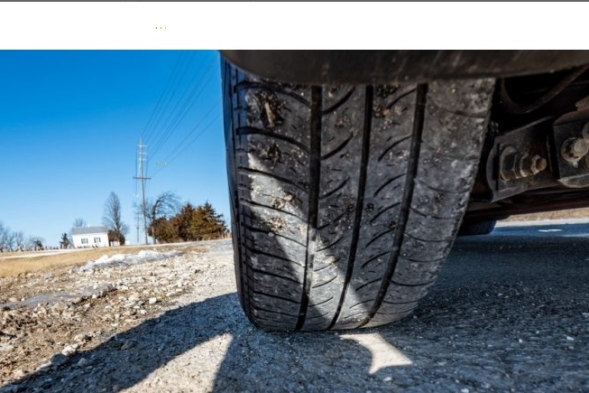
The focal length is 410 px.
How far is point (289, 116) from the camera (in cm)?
29.8
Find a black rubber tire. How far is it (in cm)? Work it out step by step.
Pixel: (346, 194)
Edge pixels: (241, 300), (490, 80)
Apparent size = √((490 - 241)² + (300 - 80)²) = 332 px
Physical size ≈ 26.9 cm
Distance = focal length × physical size / apparent size = 410 × 26.9 / 332 = 33.2 cm
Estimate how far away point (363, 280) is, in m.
0.386
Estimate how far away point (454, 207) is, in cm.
34.4
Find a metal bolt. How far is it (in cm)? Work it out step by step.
Pixel: (519, 163)
Edge pixels: (500, 163), (546, 164)
Apparent size = √((546 - 500)² + (164 - 163)²) = 46 px
Physical size ≈ 4.3 cm
Distance = focal length × physical size / apparent size = 410 × 4.3 / 46 = 38.3 cm
